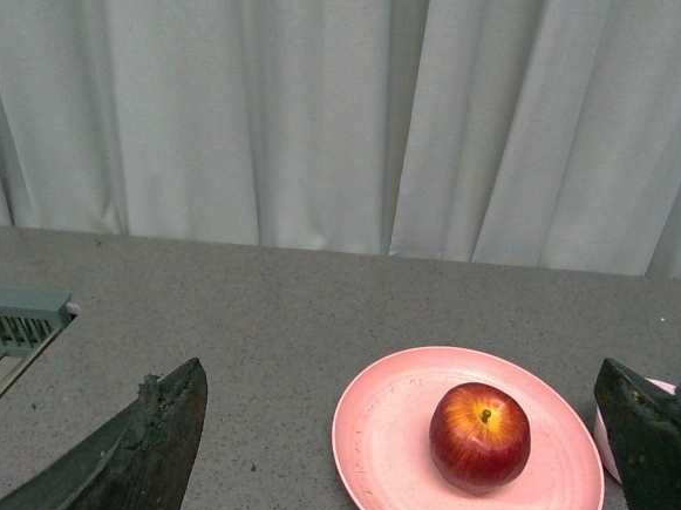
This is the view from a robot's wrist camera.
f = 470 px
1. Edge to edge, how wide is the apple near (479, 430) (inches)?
3.0 in
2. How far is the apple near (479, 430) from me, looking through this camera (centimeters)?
34.8 cm
